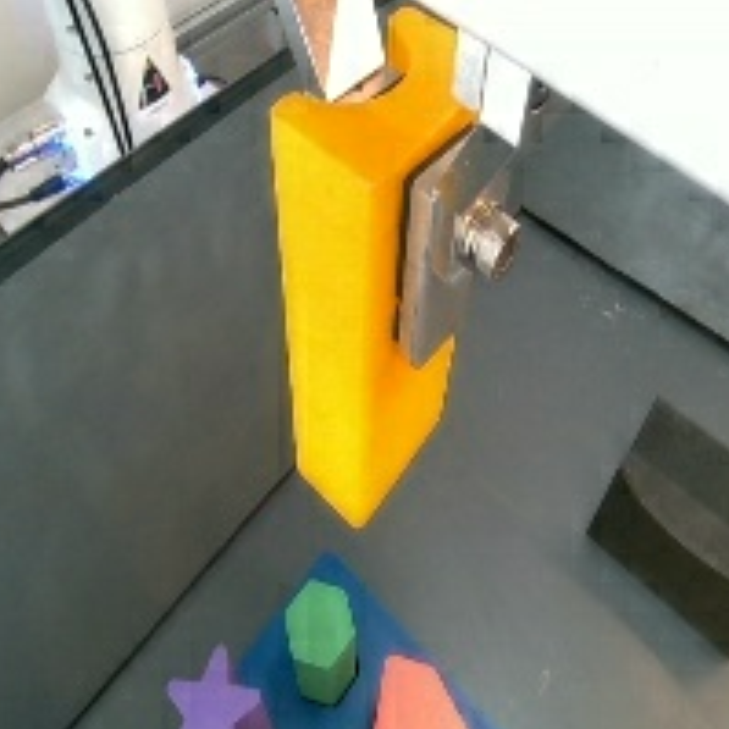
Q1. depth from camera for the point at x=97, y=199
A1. 0.422 metres

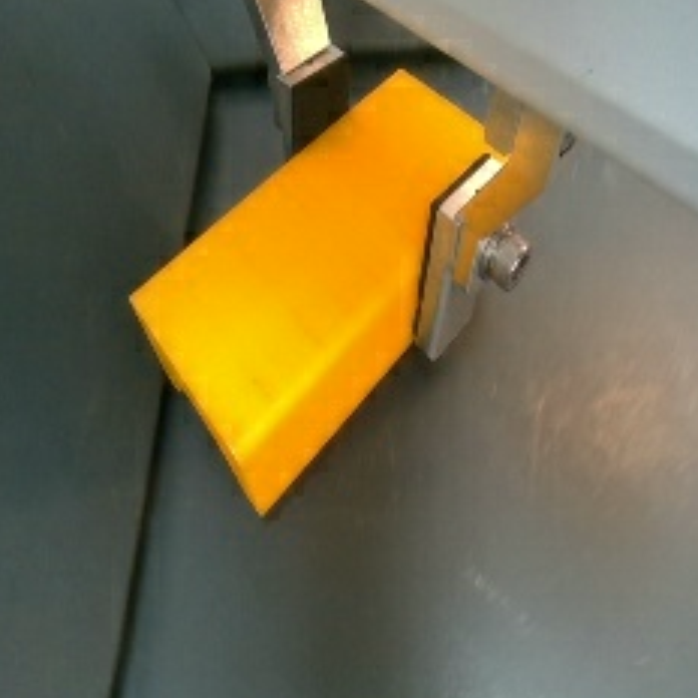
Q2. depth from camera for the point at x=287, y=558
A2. 0.125 metres

